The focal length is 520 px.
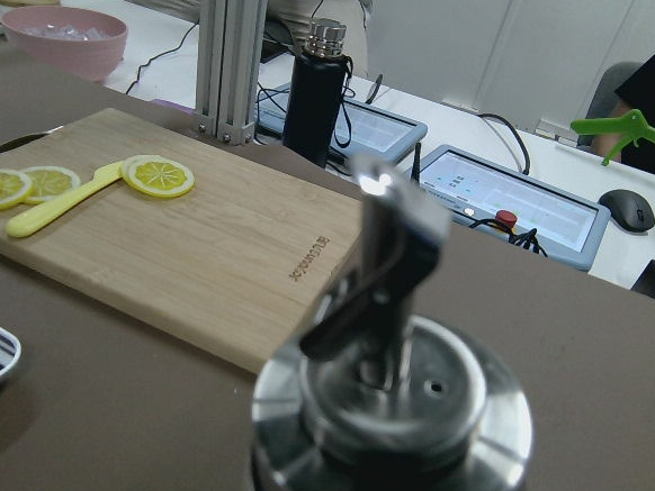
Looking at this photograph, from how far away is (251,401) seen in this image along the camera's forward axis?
0.33m

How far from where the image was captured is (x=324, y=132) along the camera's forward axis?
72.5cm

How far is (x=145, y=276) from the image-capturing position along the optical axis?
38.2cm

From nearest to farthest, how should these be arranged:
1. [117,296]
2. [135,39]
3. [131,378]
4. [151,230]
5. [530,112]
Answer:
[131,378], [117,296], [151,230], [135,39], [530,112]

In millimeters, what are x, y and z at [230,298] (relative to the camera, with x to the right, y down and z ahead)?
(-71, 39, 381)

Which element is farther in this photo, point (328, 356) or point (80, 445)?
point (80, 445)

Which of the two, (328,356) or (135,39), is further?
(135,39)

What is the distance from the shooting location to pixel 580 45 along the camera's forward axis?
207.6 cm

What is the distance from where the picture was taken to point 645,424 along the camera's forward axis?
0.38 meters

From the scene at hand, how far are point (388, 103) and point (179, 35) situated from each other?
0.55 m

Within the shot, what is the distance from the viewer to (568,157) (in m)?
1.06

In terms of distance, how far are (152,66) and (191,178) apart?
2.212 feet

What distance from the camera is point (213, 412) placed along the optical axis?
1.047ft

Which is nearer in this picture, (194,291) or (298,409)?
(298,409)

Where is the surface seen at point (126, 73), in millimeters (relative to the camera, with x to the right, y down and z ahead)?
(-386, -331, 1002)

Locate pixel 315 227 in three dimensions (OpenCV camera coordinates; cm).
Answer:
(-1.1, -1.6, 47.6)

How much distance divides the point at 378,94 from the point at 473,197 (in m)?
0.47

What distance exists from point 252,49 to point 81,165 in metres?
0.21

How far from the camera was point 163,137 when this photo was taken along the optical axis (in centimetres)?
55.9

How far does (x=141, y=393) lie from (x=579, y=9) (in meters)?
2.25

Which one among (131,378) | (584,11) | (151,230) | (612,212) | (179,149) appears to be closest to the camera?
(131,378)

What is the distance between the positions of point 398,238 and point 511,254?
1.399ft

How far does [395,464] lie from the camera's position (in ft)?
0.51
